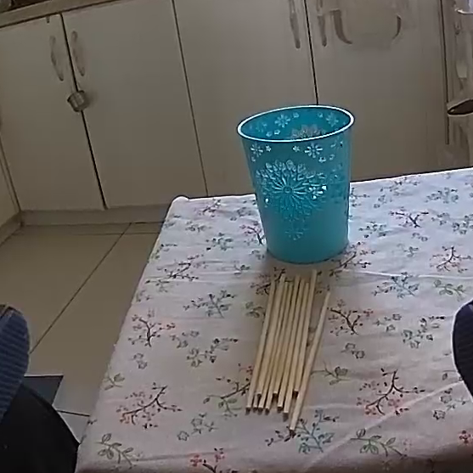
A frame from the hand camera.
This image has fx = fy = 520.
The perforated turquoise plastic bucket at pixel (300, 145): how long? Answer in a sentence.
I make the perforated turquoise plastic bucket at pixel (300, 145) about 7.7 in.
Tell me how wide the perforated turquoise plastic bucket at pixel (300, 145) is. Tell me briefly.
About 4.3 in.
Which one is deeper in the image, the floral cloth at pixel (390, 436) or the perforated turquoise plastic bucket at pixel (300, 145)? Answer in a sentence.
The perforated turquoise plastic bucket is farther.
